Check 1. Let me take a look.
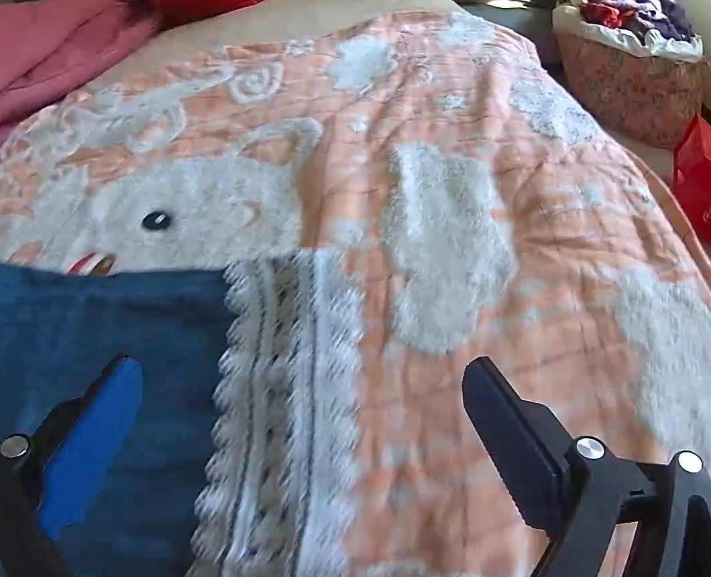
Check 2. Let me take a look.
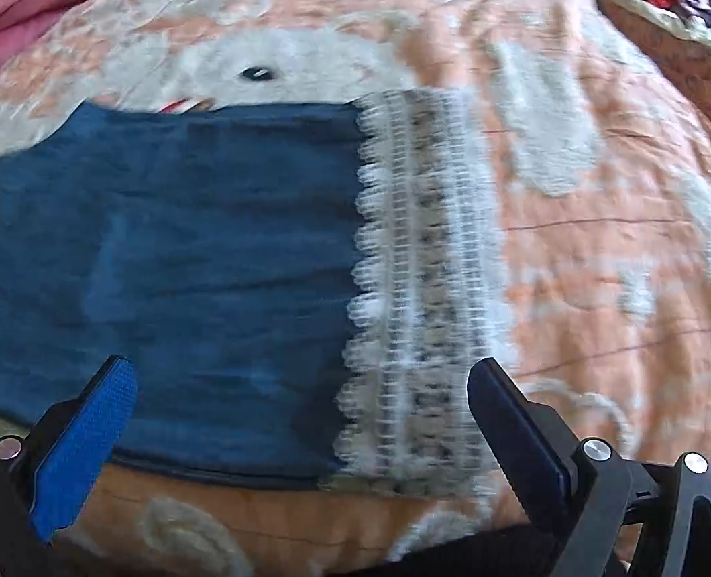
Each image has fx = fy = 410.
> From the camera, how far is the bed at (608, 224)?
20.4 cm
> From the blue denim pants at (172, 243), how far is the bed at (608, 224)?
24.4 cm
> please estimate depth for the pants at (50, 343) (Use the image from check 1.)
22.2 cm
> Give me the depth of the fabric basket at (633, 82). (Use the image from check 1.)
90.6 cm
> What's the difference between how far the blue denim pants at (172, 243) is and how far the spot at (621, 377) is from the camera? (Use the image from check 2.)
3.4 cm
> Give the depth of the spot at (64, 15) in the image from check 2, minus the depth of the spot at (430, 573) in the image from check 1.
34.7 cm
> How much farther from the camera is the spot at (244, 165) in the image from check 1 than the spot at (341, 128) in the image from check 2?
12.5 cm
